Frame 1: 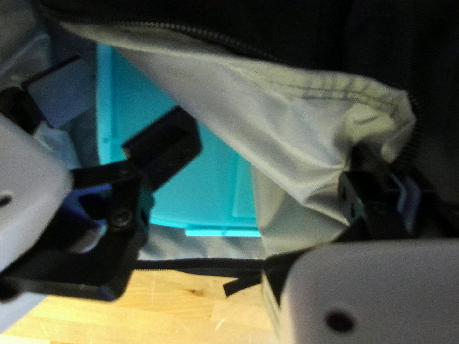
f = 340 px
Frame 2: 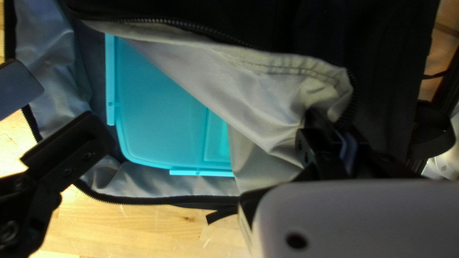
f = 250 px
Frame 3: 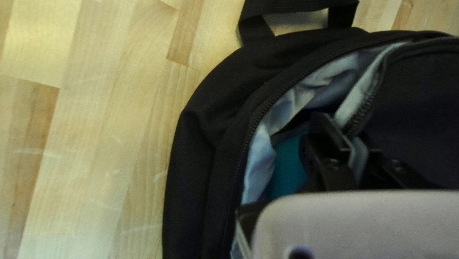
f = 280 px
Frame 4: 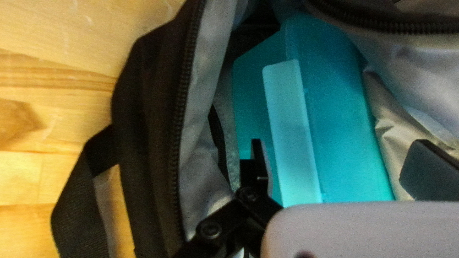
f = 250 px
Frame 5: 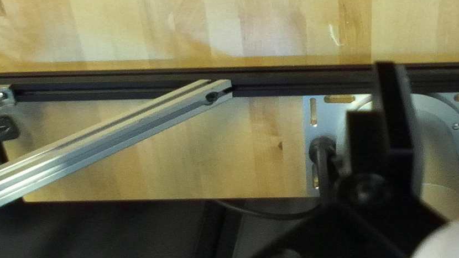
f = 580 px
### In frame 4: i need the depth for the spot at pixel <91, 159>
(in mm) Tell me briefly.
The spot at pixel <91, 159> sits about 158 millimeters away.

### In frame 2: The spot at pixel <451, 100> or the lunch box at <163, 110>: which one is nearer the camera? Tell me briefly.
The lunch box at <163, 110>.

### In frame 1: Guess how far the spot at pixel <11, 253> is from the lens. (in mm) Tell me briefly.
Roughly 123 millimeters from the viewpoint.

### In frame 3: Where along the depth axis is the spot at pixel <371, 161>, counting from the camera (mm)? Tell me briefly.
Looks like 122 millimeters.

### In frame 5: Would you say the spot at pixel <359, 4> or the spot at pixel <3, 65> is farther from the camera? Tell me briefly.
Farther: the spot at pixel <3, 65>

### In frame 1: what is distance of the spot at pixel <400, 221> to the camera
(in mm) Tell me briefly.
Estimated at 106 millimeters.

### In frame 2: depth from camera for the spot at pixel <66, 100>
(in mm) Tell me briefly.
Approximately 230 millimeters.

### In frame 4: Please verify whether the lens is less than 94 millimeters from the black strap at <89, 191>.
Nope.

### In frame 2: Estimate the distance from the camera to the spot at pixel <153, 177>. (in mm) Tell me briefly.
Depth: 261 millimeters.

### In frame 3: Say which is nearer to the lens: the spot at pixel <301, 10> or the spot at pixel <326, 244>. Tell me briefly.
The spot at pixel <326, 244> is closer to the camera.

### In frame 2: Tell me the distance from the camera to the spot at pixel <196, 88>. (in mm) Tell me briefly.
I'd say 164 millimeters.

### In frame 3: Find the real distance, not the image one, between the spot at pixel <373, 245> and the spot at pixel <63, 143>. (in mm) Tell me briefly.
Close to 170 millimeters.

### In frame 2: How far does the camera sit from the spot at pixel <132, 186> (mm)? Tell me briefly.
The spot at pixel <132, 186> sits about 252 millimeters away.

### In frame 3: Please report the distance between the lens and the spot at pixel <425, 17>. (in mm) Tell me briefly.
It's 379 millimeters away.

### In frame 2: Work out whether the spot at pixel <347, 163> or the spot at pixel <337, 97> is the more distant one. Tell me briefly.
The spot at pixel <337, 97> is the more distant one.

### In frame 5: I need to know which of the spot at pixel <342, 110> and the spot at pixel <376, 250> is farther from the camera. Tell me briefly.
The more distant is the spot at pixel <342, 110>.

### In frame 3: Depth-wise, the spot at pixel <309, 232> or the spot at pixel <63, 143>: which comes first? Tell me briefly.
The spot at pixel <309, 232> is nearer.

